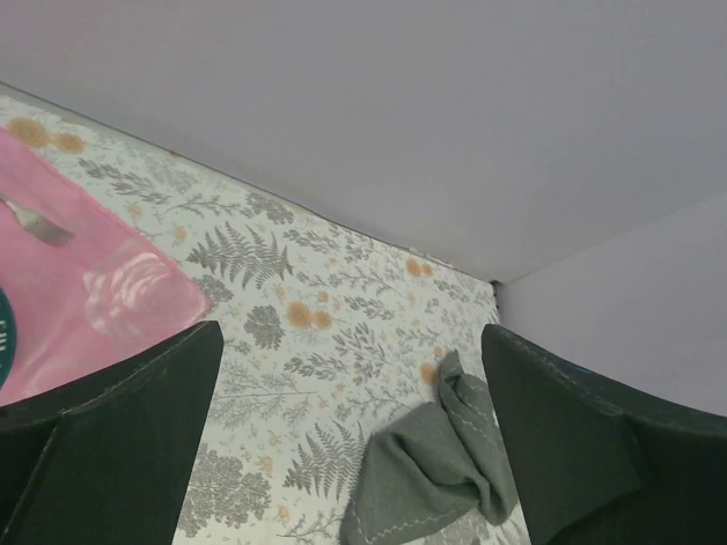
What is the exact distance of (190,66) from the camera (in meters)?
0.519

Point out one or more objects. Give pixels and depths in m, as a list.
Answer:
- fork (34, 222): 0.461 m

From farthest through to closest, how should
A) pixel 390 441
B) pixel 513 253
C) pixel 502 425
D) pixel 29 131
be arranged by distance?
pixel 513 253 → pixel 390 441 → pixel 29 131 → pixel 502 425

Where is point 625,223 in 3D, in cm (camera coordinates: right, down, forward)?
(49.2, -9.1, 85.6)

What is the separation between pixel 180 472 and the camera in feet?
0.372

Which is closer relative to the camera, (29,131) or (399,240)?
(29,131)

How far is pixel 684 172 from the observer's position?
73.4 centimetres

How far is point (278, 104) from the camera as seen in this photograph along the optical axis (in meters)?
0.573

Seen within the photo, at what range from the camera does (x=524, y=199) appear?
778 mm

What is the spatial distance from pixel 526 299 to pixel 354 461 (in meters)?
0.575

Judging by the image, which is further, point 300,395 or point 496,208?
point 496,208

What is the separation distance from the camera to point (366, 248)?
79.3 centimetres

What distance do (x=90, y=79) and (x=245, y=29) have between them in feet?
0.652

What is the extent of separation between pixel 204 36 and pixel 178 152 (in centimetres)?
18.3

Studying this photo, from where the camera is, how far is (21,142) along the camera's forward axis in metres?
0.487

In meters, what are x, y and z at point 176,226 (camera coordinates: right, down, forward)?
(-0.238, -0.059, 0.573)

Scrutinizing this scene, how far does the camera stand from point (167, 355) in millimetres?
108

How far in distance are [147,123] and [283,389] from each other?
387 millimetres
